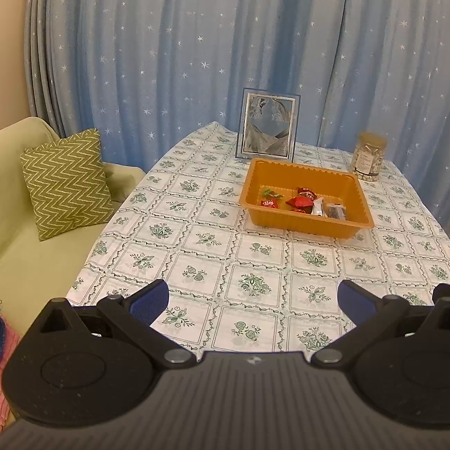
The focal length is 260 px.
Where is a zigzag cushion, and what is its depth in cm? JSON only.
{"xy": [66, 182], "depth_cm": 83.0}
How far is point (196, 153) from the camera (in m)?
0.782
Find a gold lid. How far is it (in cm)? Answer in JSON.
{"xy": [372, 140], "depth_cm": 71.1}
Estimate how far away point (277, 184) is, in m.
0.658
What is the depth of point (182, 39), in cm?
80.7
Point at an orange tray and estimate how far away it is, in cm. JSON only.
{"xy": [358, 197], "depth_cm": 56.0}
